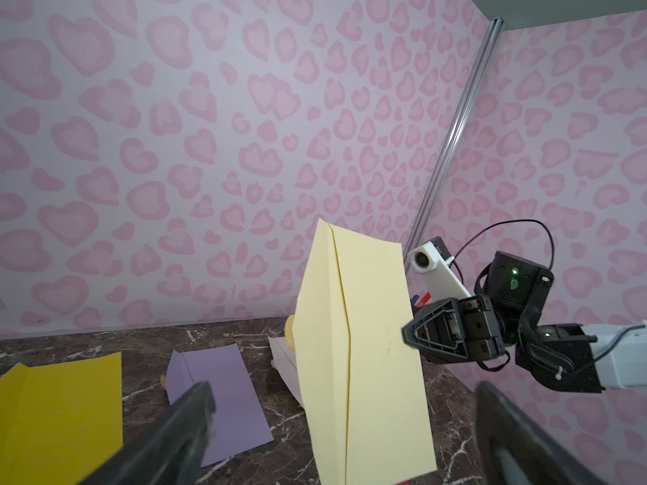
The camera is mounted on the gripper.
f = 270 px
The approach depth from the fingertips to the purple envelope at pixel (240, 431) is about 19.1 cm.
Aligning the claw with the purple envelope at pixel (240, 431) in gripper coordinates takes 15.6 cm to the left and 35.1 cm down.
